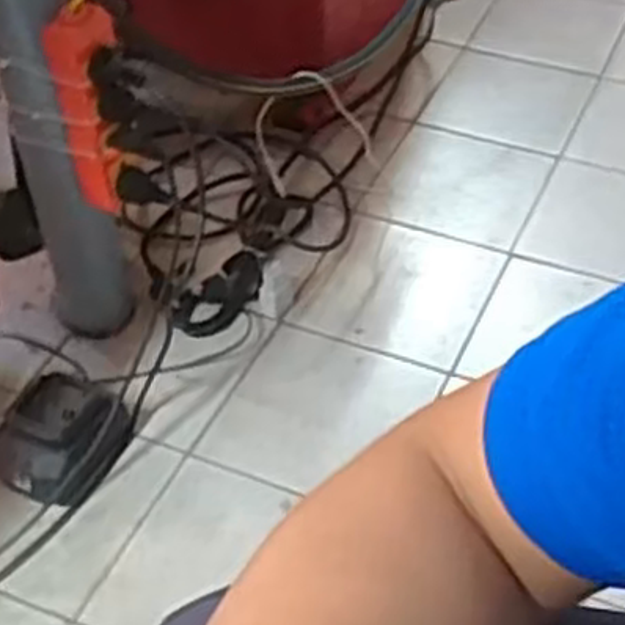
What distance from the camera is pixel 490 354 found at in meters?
1.138

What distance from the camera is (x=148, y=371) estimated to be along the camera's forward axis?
1153mm

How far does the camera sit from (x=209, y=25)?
1.350m

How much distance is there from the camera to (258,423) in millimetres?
1115

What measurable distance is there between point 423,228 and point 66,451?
48.4 cm

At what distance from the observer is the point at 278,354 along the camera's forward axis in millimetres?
1169

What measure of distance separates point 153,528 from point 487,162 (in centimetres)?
60.9

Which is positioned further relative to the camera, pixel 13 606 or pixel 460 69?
pixel 460 69

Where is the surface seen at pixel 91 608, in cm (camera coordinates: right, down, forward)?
(-19.2, 25.9, 98.8)

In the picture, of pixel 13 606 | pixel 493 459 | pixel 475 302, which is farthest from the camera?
pixel 475 302

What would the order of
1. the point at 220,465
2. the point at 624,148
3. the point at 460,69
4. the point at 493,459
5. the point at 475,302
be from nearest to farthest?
the point at 493,459 → the point at 220,465 → the point at 475,302 → the point at 624,148 → the point at 460,69

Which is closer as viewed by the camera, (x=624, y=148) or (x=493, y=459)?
(x=493, y=459)

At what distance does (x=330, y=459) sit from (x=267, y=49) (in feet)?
2.078

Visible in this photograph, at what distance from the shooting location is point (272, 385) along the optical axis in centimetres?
114.8

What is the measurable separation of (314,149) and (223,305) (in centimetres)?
29.3

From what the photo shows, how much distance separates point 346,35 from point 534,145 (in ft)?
1.189

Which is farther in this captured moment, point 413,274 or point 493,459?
point 413,274

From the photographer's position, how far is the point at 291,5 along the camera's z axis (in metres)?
1.391

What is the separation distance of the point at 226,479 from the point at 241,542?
6.1cm

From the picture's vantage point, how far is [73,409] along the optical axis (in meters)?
1.061

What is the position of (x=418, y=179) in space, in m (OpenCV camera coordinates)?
(0.127, -0.159, 1.349)

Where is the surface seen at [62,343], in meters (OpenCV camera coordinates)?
(-0.261, 0.032, 1.185)

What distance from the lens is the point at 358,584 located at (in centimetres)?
34.7
